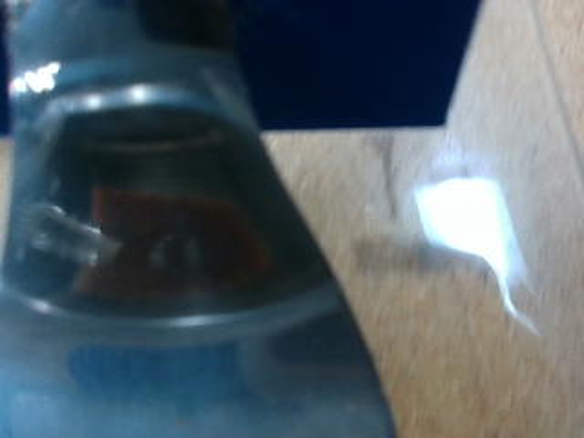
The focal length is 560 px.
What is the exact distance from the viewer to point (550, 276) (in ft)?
0.609

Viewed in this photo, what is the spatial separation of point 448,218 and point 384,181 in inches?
0.97

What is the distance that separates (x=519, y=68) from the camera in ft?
0.646

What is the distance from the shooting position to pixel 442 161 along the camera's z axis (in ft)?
0.630

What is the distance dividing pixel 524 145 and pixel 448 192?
0.031 metres

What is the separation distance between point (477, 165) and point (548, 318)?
5.5 cm

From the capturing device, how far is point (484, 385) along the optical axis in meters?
0.180

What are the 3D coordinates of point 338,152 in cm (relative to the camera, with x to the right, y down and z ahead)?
(1.3, -2.2, 19.3)

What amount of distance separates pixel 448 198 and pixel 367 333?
5.3 centimetres

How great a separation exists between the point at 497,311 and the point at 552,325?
1.8 centimetres

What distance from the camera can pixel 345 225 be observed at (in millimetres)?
189

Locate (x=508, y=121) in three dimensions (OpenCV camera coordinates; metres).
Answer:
(0.072, -0.033, 0.194)

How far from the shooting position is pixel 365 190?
0.626ft

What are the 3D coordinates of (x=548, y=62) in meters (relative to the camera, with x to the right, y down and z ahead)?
(0.087, -0.054, 0.197)

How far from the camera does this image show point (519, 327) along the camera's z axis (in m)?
0.183

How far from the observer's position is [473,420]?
17.9 centimetres

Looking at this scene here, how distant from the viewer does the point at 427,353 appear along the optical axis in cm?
18.2
